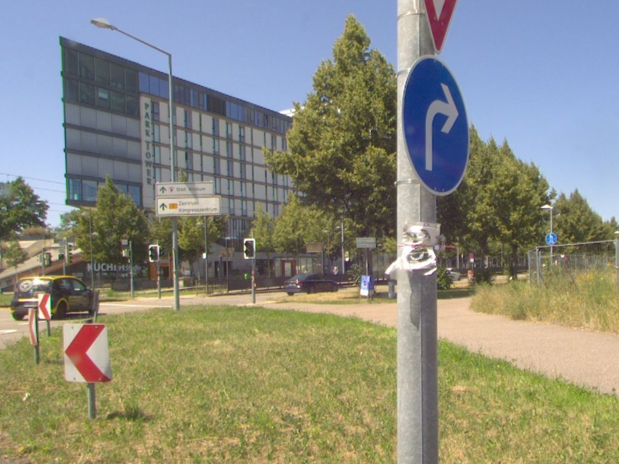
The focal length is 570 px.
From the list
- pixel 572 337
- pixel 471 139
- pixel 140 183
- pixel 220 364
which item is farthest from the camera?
pixel 140 183

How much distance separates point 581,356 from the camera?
8758mm

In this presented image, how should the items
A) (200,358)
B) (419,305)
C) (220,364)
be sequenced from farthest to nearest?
(419,305), (200,358), (220,364)

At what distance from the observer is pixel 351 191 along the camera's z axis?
30.6 metres

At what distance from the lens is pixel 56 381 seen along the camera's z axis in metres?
6.98

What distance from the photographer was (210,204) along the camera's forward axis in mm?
22257

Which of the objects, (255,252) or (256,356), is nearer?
(256,356)

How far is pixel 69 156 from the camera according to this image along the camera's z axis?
236 feet

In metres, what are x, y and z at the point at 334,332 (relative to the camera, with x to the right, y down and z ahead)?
(0.57, 2.12, 12.36)

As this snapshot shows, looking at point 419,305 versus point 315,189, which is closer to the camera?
point 419,305

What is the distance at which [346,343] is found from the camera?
10429mm

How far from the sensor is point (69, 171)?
71.9 meters

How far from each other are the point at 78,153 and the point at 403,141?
251 feet

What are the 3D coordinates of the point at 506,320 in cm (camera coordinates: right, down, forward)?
(528, 227, 1472)

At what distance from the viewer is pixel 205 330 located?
1378cm

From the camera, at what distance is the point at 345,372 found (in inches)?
289

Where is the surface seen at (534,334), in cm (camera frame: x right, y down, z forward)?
(478, 209, 1164)

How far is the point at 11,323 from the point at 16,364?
11.0 m

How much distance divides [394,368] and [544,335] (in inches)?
216

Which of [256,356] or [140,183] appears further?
[140,183]

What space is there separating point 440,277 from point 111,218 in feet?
117

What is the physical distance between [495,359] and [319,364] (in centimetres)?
257

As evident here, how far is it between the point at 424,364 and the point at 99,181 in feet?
241
